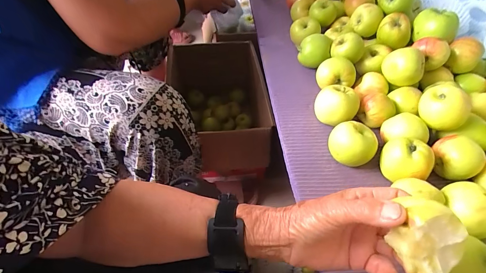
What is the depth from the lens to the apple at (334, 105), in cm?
45.3
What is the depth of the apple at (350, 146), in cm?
40.7
